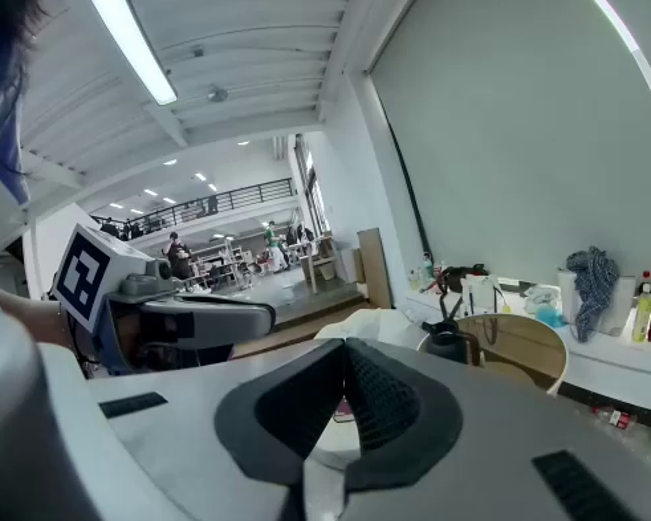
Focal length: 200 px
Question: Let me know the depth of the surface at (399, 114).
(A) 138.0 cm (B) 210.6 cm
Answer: A

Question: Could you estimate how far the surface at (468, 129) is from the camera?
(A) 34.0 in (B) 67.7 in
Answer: A

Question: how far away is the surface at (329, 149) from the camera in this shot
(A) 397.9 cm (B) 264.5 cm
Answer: B

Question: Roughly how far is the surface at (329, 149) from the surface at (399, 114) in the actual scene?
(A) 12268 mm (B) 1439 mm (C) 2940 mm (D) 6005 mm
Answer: B

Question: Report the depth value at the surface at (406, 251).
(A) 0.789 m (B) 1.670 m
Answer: B

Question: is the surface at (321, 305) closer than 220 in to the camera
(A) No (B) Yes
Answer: B

